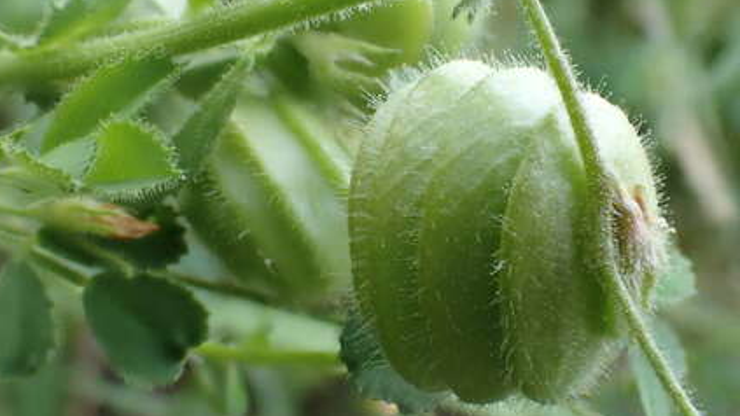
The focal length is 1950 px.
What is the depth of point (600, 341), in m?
0.070
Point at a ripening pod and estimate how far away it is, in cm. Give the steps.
Pixel: (494, 233)
Edge pixels: (462, 62), (529, 397)
Apparent span = sqrt((529 - 462)^2 + (397 - 62)^2) = 342 px
Real span ≈ 1.2 cm
Depth = focal length * real span / apparent span = 1950 * 1.2 / 342 = 6.8 cm
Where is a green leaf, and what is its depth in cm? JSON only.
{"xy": [107, 98], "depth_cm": 7.4}
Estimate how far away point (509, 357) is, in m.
0.071
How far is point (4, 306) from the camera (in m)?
0.082
